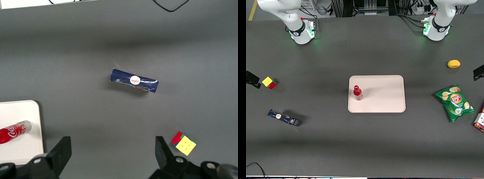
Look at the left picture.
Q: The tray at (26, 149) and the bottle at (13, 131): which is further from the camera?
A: the tray
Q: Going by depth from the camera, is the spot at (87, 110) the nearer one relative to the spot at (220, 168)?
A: no
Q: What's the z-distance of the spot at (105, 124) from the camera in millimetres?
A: 598 mm
